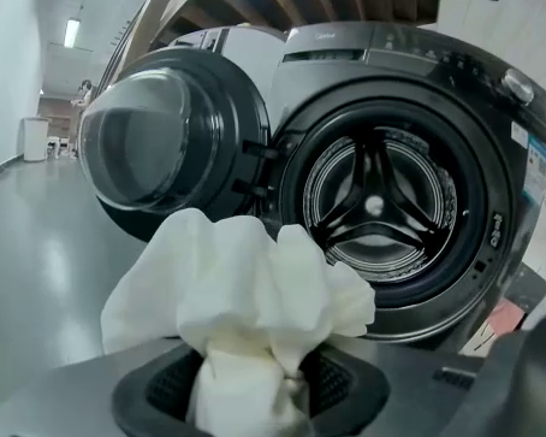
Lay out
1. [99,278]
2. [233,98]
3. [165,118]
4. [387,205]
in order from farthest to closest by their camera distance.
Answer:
[387,205] → [99,278] → [233,98] → [165,118]

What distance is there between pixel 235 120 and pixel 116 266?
680 millimetres

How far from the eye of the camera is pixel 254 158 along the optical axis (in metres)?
0.349

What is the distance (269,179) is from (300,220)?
0.362ft

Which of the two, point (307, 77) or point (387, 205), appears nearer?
point (307, 77)

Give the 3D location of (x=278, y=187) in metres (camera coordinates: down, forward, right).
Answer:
(-0.068, 0.393, 0.012)

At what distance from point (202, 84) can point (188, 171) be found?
0.175m

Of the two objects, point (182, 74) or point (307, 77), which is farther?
point (307, 77)

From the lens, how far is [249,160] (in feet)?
1.144

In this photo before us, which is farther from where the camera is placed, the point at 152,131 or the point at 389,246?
the point at 389,246

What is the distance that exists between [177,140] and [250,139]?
0.465 ft

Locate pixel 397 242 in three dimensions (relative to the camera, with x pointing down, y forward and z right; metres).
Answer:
(0.084, 0.640, 0.480)

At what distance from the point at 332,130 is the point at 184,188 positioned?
30.7 cm

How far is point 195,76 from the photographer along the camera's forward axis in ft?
0.957

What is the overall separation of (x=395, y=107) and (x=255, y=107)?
0.254 metres

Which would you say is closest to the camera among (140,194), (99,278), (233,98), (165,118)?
(165,118)

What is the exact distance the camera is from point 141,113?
0.249m

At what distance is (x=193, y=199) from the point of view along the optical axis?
1.128 feet

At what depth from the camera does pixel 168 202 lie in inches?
13.30

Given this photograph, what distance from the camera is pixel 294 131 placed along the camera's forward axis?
0.362 meters

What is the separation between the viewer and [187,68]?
0.946ft

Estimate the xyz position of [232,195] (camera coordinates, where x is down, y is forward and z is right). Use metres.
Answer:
(-0.047, 0.360, -0.081)

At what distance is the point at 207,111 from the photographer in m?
0.297
